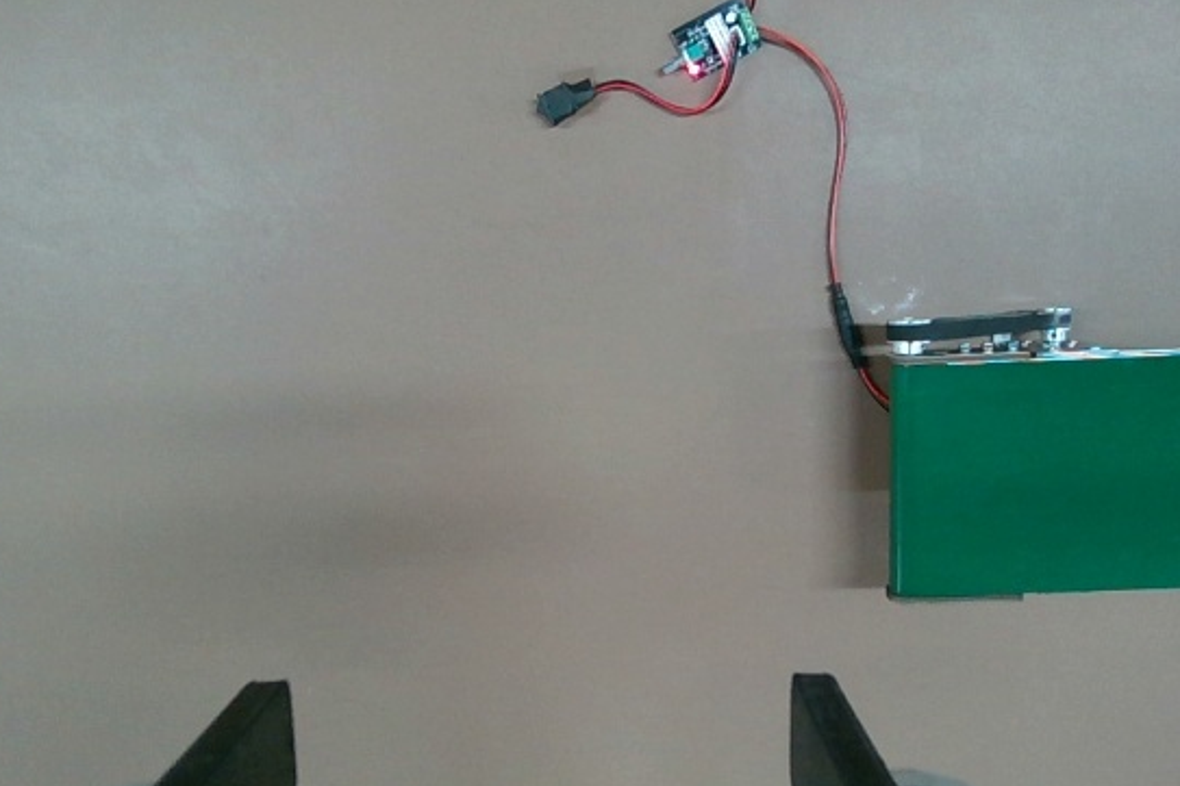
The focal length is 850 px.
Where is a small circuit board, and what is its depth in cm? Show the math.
Location: (716, 37)
Edge pixels: (666, 65), (752, 20)
Apparent span = √((752 − 666)² + (65 − 20)²) = 97 px
True span ≈ 6.1 cm
Distance from the camera = focal length × true span ÷ apparent span = 850 × 6.1 ÷ 97 = 53.5 cm
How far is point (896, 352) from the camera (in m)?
0.514
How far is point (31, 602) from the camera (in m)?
0.635
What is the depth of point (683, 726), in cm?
62.8
